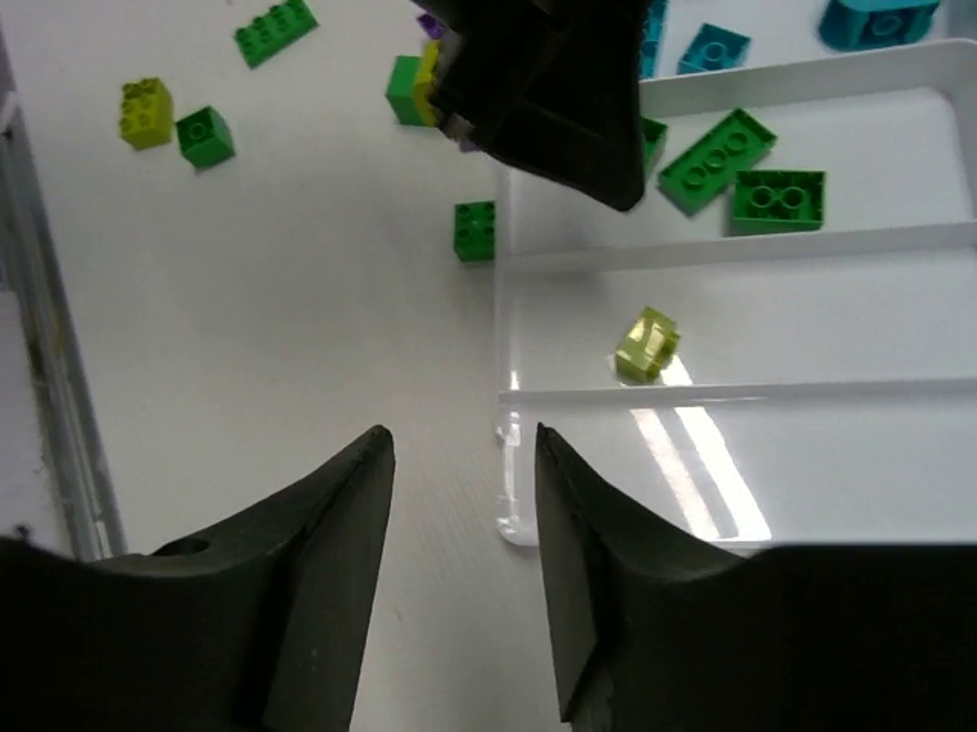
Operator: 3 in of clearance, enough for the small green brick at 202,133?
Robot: yes
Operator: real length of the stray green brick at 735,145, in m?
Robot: approximately 0.069 m
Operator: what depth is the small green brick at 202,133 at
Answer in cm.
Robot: approximately 44.3 cm
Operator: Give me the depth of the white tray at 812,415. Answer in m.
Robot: approximately 0.319 m
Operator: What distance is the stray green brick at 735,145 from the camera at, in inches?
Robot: approximately 14.0 in
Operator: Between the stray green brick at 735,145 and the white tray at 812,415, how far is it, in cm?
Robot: approximately 16.6 cm
